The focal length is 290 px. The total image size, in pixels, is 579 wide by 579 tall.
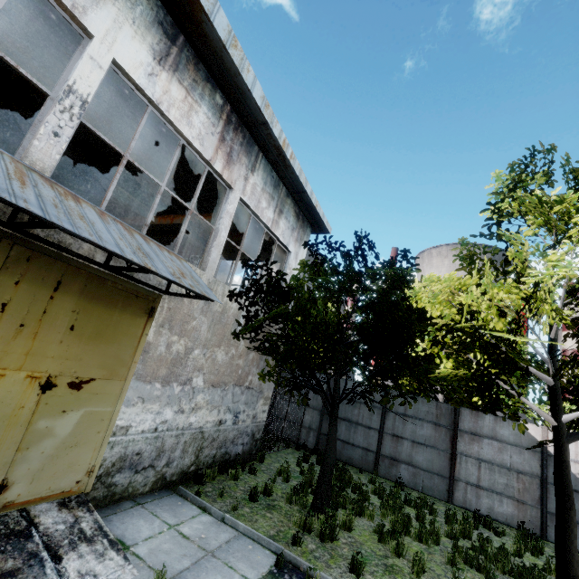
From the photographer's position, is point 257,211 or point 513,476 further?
point 513,476

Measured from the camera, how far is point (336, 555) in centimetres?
621

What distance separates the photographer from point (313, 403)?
593 inches

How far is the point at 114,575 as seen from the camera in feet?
14.0

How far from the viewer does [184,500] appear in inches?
270

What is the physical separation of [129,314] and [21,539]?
11.8 ft

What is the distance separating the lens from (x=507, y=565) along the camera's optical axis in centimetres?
720

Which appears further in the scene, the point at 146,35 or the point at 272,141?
the point at 272,141

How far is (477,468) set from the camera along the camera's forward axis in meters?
11.5

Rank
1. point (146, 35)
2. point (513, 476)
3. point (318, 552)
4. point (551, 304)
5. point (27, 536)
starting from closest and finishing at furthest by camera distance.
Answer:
point (27, 536) → point (551, 304) → point (146, 35) → point (318, 552) → point (513, 476)

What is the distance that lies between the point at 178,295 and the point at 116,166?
384 inches

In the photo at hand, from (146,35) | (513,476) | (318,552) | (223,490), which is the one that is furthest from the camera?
(513,476)

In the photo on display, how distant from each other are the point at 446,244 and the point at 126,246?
84.0 meters

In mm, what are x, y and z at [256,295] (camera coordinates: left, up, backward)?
(806, -143, -7062)

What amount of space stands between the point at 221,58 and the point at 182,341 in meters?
6.92

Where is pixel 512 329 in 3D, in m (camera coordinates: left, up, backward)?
(-4.30, -0.78, -5.58)

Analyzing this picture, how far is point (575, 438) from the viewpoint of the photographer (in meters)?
5.65

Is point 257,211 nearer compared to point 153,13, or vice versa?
point 153,13

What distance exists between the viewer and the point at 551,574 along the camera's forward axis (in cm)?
766

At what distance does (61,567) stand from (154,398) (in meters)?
2.95

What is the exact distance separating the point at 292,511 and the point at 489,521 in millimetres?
7326

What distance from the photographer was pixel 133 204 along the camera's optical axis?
15805 mm

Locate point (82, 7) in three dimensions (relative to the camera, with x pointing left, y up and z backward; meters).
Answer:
(3.39, 4.63, -4.75)
